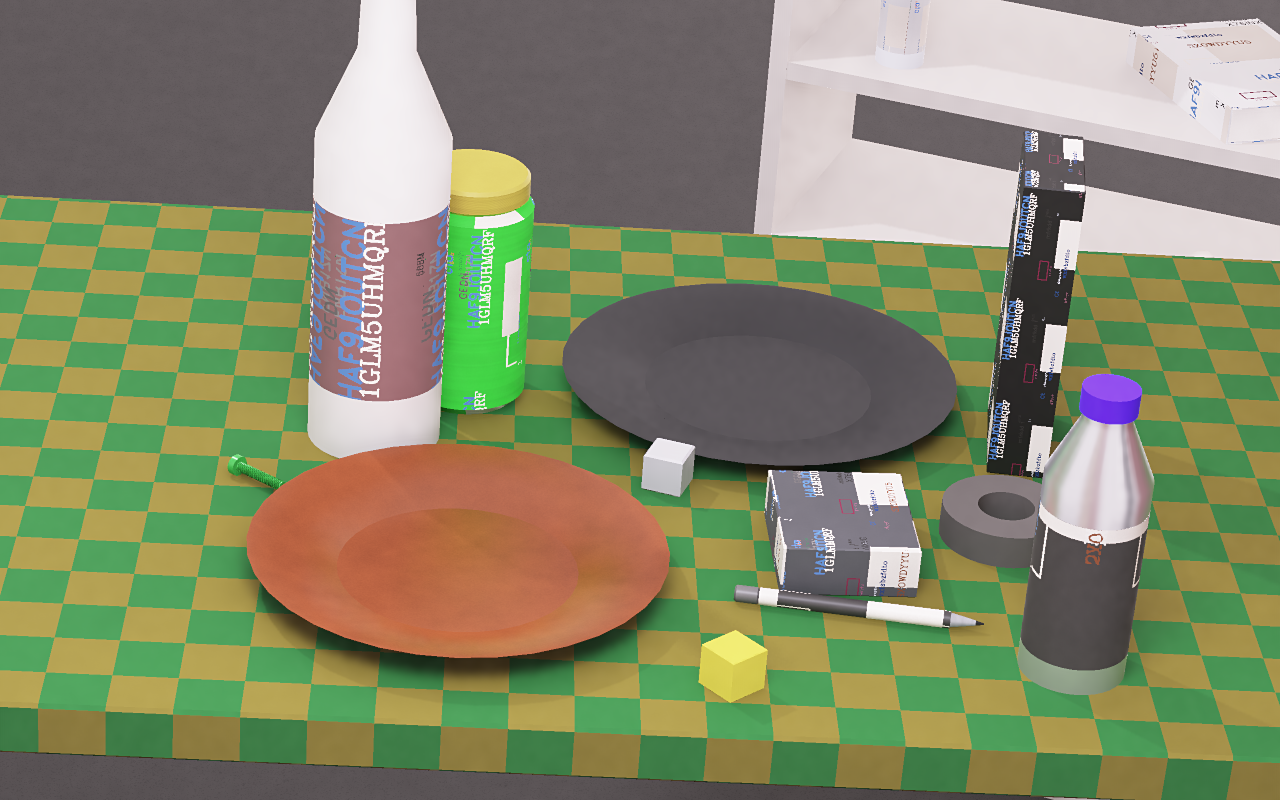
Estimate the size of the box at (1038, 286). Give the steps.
Real span ≈ 19.8 cm
Opposite edges: (1014, 474), (1058, 134)
Span in pixels = √((1058 - 1014)² + (474 - 134)²) = 343 px
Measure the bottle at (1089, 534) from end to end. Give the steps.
Real span ≈ 17.1 cm
Opposite edges: (1065, 693), (1114, 375)
Span in pixels = √((1114 - 1065)² + (693 - 375)²) = 322 px
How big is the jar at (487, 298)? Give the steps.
Real span ≈ 15.1 cm
Opposite edges: (482, 412), (494, 152)
Span in pixels = √((494 - 482)² + (412 - 152)²) = 260 px
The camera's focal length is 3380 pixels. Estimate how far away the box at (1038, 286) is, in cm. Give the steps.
Distance from the camera = focal length · real span / span in pixels = 3380 · 19.8 / 343 = 195.1 cm
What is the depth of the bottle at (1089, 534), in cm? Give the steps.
Distance from the camera = focal length · real span / span in pixels = 3380 · 17.1 / 322 = 179.5 cm
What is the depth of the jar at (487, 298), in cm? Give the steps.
Distance from the camera = focal length · real span / span in pixels = 3380 · 15.1 / 260 = 196.3 cm
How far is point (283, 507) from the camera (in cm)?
183.2
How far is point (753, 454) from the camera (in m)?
1.929
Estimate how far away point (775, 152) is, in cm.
312.1
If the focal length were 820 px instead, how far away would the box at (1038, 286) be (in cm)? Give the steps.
Distance from the camera = focal length · real span / span in pixels = 820 · 19.8 / 343 = 47.3 cm
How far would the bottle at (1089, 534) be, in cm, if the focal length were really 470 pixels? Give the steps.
Distance from the camera = focal length · real span / span in pixels = 470 · 17.1 / 322 = 25.0 cm
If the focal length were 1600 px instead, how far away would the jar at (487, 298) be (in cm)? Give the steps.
Distance from the camera = focal length · real span / span in pixels = 1600 · 15.1 / 260 = 92.9 cm
